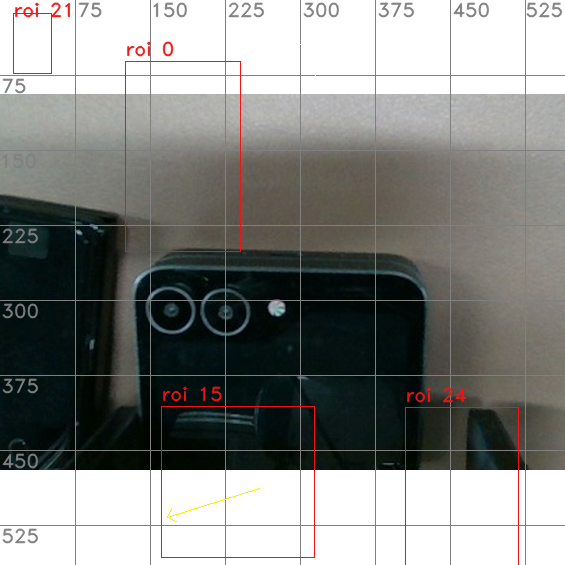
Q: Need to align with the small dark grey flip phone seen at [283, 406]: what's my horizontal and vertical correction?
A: left by 0.004 metres and up by 0.020 metres
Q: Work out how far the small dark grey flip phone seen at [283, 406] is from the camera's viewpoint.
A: around 0.129 metres
